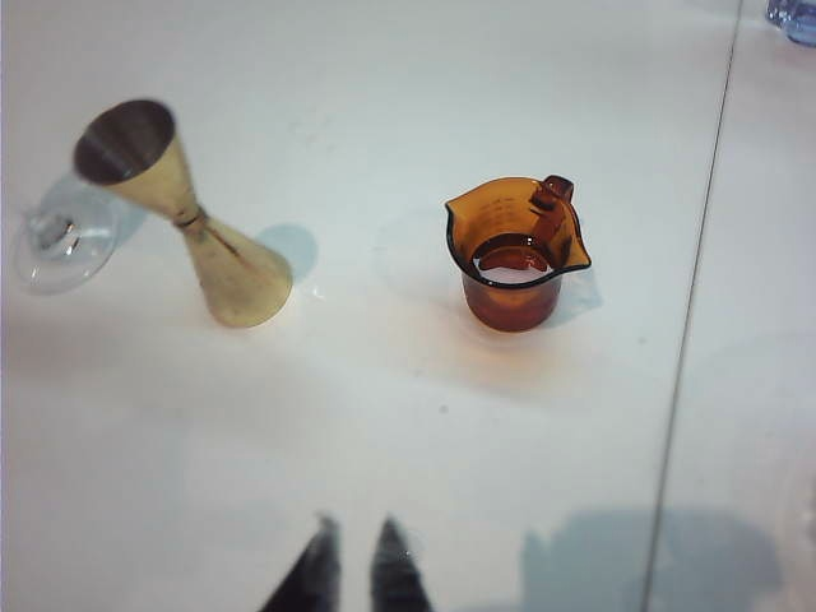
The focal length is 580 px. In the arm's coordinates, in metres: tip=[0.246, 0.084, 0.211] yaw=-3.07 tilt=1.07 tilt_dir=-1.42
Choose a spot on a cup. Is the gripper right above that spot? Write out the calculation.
Cup: at (511, 254)
Going straight down, the gripper lands at: (460, 594)
Offset right in the image ~ 0.033 m
Offset up in the image ~ 0.162 m
Image right, in the arm's axes = (cos(yaw), sin(yaw)) = (cos(-3.07), sin(-3.07)) = (-0.997, -0.072)
Image up, in the arm's axes = (-sin(yaw), cos(yaw)) = (0.072, -0.997)
Move = offset right * image right + offset up * image up = 0.033 * (-0.997, -0.072) + 0.162 * (0.072, -0.997) = (-0.021, -0.164) m
New position = tip + move = (0.246, 0.084) + (-0.021, -0.164) = (0.225, -0.080) m
Distance to move = sqrt((-0.021)**2 + (-0.164)**2) = 0.165 m
Lined up (within 0.02 m)? 0.165 >= 0.02, so no
